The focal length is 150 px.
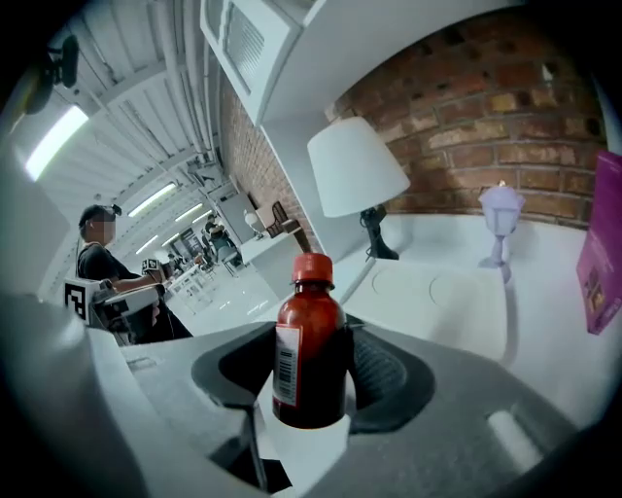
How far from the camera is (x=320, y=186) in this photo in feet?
1.019

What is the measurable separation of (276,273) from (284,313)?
4.262 feet

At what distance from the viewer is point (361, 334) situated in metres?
0.084

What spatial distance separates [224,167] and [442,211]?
12.419 ft

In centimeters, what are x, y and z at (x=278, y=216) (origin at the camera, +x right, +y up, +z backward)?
(-34.3, 32.4, -146.6)

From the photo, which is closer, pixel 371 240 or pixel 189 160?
pixel 371 240

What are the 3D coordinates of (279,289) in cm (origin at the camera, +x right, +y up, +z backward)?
(-31.7, -40.7, -138.6)

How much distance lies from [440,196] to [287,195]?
111.4 cm

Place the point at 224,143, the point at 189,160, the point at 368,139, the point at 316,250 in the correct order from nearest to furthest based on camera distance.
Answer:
1. the point at 368,139
2. the point at 316,250
3. the point at 224,143
4. the point at 189,160

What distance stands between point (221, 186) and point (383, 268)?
3299 mm

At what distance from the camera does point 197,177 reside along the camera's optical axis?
2.605 metres

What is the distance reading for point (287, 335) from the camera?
0.290ft

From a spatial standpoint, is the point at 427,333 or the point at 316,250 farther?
the point at 316,250

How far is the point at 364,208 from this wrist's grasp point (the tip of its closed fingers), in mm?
211

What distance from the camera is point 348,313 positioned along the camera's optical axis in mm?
229

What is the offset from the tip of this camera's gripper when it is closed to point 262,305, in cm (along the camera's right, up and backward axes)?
(-73.1, -82.4, -195.7)

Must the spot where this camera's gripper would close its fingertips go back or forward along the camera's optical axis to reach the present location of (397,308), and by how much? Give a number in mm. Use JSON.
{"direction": "forward", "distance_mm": 83}

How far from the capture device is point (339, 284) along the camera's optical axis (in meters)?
0.406

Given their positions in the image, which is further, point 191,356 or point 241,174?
point 241,174

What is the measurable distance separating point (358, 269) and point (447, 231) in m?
0.274

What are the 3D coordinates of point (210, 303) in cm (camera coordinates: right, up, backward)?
(-226.4, -125.4, -276.9)

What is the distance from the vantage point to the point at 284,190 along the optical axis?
3.932 feet

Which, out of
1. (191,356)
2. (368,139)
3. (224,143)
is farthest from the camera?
(224,143)

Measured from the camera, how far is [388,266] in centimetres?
26.8

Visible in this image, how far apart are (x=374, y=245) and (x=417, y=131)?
347 mm

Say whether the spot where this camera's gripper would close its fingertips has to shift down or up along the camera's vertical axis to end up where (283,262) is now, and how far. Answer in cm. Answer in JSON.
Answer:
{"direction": "down", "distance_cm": 8.1}

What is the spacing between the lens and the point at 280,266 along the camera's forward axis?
1343 mm
